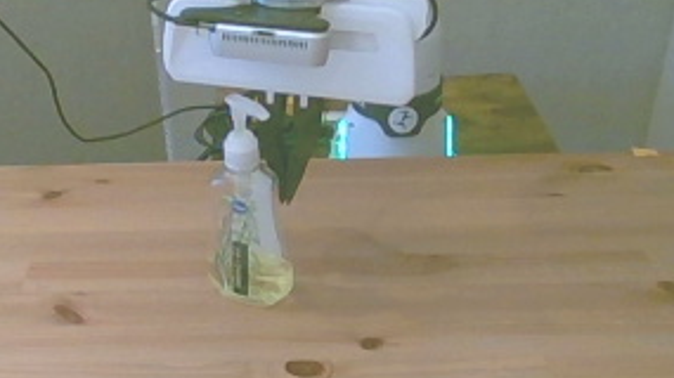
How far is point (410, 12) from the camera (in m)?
0.670
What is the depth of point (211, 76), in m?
0.726
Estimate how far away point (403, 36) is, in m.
0.665
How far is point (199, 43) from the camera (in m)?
0.716
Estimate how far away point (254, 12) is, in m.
0.684
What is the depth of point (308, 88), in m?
0.705
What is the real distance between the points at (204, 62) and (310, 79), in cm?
8.5
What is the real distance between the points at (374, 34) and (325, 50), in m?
0.040
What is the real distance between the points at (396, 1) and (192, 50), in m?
0.160
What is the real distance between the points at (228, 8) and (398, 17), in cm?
12.6
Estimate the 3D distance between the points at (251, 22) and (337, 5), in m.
0.068
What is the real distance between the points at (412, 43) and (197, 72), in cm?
16.9
